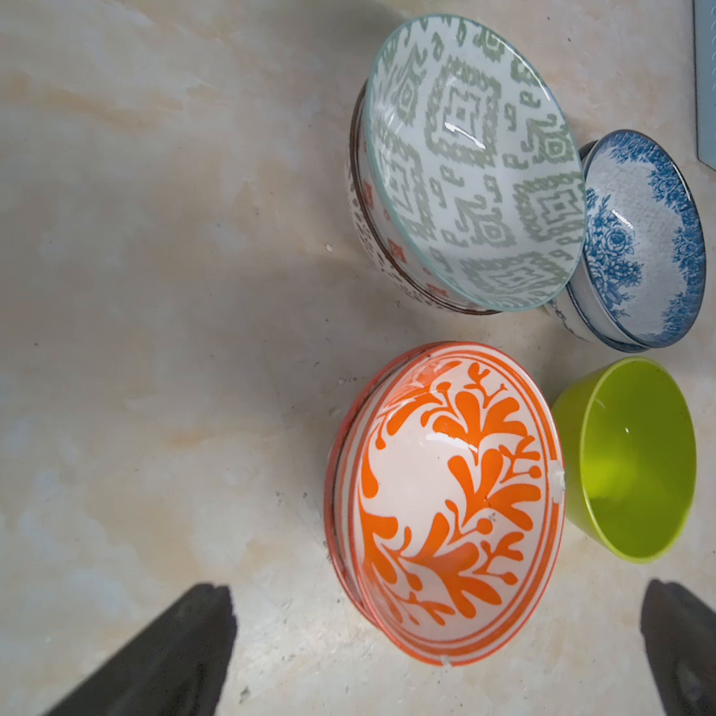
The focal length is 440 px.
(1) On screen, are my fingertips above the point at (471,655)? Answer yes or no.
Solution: Yes.
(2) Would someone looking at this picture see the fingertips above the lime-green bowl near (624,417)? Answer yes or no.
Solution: No.
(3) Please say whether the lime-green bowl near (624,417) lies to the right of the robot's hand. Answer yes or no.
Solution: yes
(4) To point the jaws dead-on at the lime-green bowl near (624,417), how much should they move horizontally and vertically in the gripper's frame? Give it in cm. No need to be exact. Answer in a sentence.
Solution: Move 14 centimetres right and 9 centimetres down.
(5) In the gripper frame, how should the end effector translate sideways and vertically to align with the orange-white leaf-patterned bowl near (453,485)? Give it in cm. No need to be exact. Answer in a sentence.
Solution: Go 2 centimetres right and 7 centimetres down.
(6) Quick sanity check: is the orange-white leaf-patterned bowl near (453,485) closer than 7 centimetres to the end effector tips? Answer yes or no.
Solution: no
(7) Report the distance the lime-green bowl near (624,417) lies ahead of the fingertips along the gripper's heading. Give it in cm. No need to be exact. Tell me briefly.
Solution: About 18 centimetres.
